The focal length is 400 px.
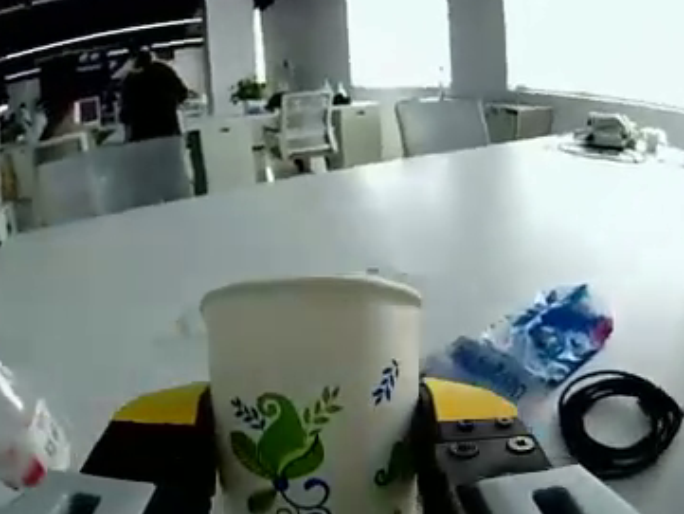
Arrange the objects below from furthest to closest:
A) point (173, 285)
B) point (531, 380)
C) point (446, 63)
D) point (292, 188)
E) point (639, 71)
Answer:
point (446, 63), point (639, 71), point (292, 188), point (173, 285), point (531, 380)

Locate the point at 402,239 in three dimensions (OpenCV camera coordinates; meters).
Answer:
(0.098, -0.027, 0.643)

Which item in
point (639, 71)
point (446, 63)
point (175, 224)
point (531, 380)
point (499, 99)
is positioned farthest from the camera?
point (446, 63)

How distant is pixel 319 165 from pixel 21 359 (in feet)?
11.385

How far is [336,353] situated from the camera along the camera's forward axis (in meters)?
0.086

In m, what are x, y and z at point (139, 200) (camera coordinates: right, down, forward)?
(-0.541, -0.142, 0.967)

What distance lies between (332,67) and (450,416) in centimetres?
524.7

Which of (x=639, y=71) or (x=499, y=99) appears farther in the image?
(x=499, y=99)

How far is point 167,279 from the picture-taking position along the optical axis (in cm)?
55.6

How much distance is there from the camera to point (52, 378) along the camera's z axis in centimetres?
34.2

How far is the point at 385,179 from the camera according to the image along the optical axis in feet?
3.238

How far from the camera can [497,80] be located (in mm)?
2591

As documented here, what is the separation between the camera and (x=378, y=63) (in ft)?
12.835

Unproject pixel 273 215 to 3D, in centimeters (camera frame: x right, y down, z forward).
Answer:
(-13.6, -8.3, 79.1)

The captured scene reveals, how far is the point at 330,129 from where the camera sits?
3357 millimetres

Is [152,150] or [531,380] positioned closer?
[531,380]

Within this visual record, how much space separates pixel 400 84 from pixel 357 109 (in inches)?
26.66

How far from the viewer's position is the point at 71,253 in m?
0.659

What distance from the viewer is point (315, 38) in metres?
4.933

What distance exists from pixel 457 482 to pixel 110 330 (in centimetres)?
47.9

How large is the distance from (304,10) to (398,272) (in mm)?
5712

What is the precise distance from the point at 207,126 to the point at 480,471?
3177mm

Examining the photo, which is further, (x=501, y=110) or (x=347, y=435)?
(x=501, y=110)
